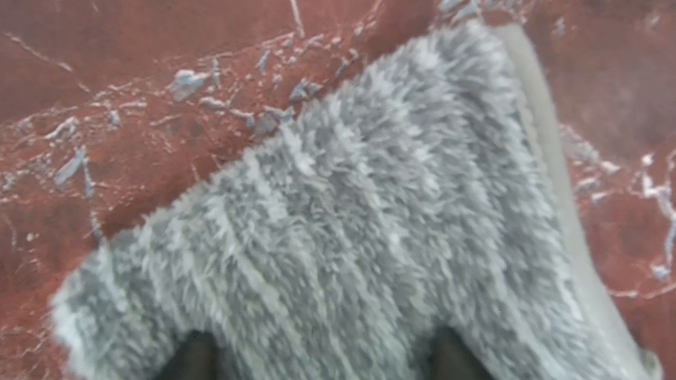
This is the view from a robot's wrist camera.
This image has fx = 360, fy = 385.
side-to-side offset of the grey cloth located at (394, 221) from fingertips
I need it in millimetres.
Answer:
right by 19 millimetres
Tell me the along-axis distance from the gripper's tips to the grey cloth. I need it in millimetres.
Answer:
13 millimetres
How much up-down offset separates the grey cloth from the TCP's approach line in the tool frame?
[1] down by 28 millimetres
[2] up by 28 millimetres
Answer:
[2]
